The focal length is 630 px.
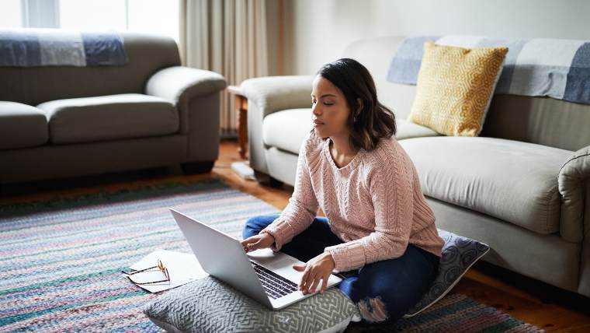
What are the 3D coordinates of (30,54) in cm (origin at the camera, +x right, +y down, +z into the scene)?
(-149, -63, 352)

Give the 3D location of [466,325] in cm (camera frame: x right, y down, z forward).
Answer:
(51, 47, 185)

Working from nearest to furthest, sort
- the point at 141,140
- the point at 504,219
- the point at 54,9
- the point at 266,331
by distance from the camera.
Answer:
the point at 266,331 → the point at 504,219 → the point at 141,140 → the point at 54,9

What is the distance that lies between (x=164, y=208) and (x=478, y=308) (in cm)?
164

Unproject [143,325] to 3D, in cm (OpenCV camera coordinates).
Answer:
(-44, 46, 182)

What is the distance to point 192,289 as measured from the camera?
1.62 meters

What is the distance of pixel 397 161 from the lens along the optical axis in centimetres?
164

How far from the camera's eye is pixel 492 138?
2672 mm

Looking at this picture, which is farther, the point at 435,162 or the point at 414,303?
the point at 435,162

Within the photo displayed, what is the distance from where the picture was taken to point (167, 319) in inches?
63.1

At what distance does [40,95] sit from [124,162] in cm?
65

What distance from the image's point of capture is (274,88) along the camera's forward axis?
3461 millimetres

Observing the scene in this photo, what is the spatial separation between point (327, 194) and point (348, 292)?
310 mm

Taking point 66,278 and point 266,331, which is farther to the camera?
point 66,278

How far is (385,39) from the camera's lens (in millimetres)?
3482

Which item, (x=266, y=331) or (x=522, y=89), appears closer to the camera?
(x=266, y=331)

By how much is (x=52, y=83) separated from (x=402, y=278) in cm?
270

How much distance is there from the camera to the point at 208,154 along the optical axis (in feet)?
12.1

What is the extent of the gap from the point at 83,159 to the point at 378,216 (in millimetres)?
2146

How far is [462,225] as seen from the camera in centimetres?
222

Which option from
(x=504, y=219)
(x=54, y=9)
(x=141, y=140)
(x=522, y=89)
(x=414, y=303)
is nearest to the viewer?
(x=414, y=303)

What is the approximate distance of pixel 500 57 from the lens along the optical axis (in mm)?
2682

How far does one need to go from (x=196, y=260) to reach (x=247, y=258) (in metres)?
0.82
